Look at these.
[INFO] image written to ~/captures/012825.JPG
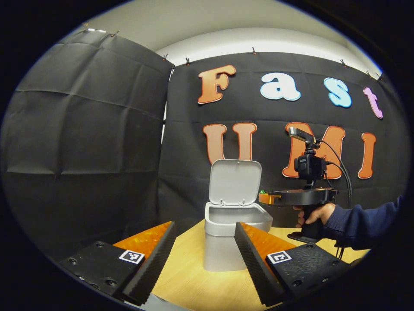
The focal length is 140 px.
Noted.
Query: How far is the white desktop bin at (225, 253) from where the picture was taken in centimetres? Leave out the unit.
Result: 34.1
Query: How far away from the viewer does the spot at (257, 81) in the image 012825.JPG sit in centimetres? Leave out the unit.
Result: 74.5
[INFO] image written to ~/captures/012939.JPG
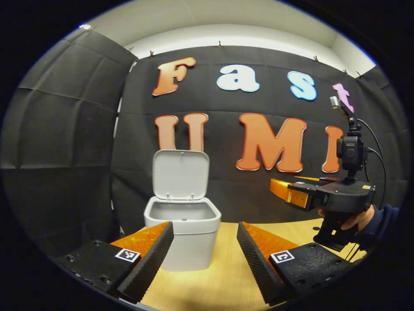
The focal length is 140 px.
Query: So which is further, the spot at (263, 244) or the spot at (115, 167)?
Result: spot at (115, 167)
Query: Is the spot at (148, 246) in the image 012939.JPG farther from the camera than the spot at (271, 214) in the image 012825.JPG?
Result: No
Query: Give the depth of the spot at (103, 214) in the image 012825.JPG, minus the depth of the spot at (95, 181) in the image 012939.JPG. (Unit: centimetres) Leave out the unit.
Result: -11.2
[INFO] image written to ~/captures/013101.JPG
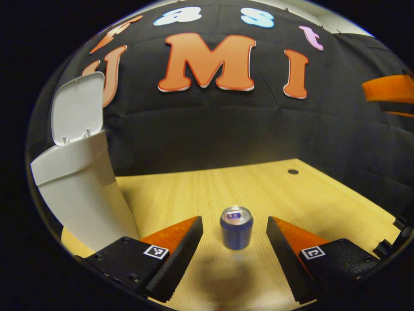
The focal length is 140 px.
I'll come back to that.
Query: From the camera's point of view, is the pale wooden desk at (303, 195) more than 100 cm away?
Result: No
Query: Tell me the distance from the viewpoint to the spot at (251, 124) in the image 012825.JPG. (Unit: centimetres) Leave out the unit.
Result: 69.5
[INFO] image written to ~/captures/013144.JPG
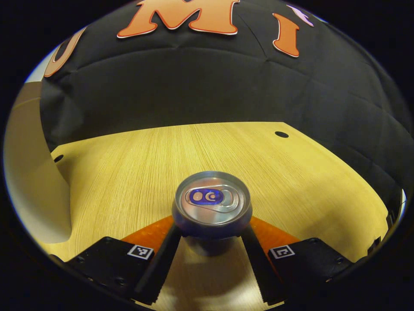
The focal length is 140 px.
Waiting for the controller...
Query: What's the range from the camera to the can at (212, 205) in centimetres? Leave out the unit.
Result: 9.8
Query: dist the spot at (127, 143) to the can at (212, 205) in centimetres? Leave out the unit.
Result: 42.3
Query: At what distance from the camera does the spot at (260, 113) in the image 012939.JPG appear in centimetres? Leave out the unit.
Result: 66.6
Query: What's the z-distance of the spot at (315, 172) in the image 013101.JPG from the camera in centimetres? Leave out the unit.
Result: 52.4
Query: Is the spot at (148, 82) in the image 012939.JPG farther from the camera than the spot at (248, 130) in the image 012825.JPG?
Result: Yes
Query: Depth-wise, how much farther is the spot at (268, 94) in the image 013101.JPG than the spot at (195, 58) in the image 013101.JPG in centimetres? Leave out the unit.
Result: 8.7
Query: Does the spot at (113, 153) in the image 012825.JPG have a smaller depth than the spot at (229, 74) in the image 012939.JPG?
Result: Yes
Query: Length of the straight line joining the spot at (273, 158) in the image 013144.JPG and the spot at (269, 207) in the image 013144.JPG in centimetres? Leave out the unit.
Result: 17.9
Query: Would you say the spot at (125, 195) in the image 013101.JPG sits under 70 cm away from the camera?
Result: Yes
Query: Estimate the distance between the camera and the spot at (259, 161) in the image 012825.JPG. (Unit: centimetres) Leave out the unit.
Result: 73.4
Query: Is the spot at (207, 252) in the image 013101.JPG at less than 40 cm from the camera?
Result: Yes
